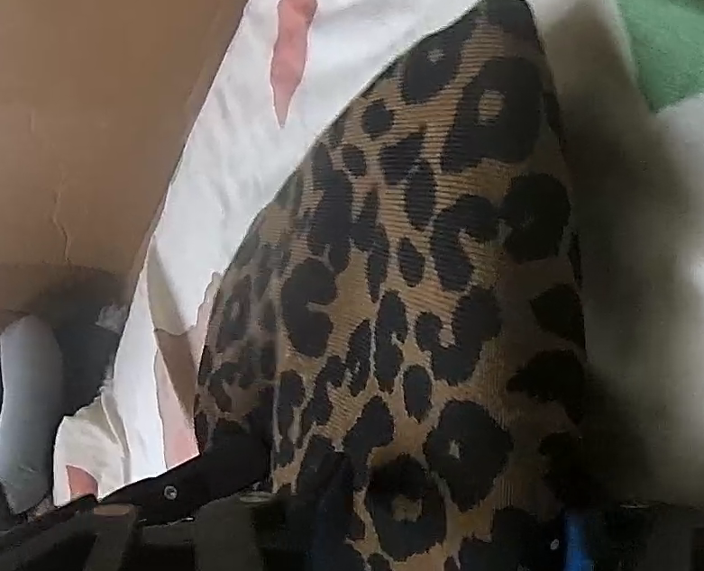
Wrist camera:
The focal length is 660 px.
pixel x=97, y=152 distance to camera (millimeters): 590
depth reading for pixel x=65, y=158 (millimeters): 592
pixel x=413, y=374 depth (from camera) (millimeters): 117
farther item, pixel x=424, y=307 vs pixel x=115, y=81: pixel x=115, y=81
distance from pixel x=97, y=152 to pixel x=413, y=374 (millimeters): 552
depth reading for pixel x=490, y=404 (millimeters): 100
